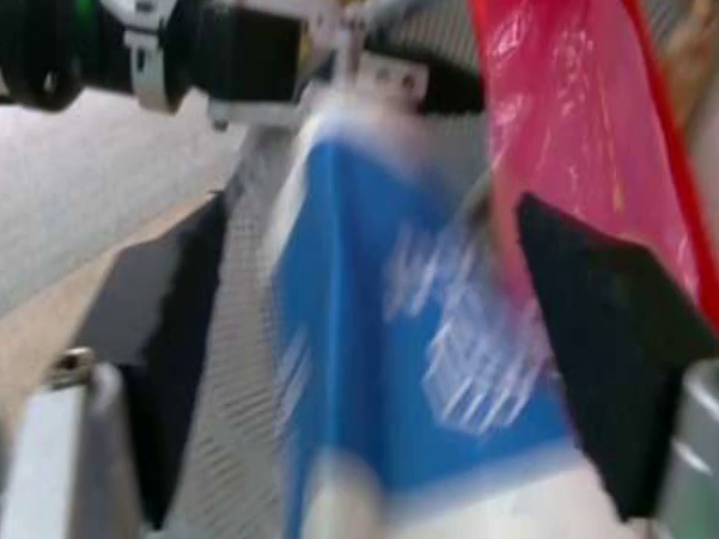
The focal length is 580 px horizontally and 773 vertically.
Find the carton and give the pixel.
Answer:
(401, 336)

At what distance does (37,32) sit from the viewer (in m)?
0.186

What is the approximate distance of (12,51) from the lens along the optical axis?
185 mm

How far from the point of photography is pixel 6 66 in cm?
18.9

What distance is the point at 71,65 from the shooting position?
196 mm

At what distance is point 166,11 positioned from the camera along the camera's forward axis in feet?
0.601

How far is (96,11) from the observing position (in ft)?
0.617
